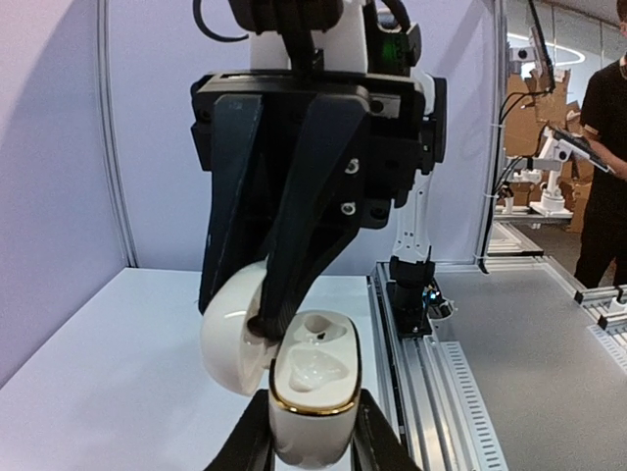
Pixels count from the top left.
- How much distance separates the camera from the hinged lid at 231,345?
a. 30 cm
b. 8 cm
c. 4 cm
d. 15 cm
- b
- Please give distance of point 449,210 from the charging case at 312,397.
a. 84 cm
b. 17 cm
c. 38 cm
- a
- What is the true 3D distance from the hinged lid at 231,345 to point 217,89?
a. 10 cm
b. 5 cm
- a
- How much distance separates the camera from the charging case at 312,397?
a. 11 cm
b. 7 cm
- b
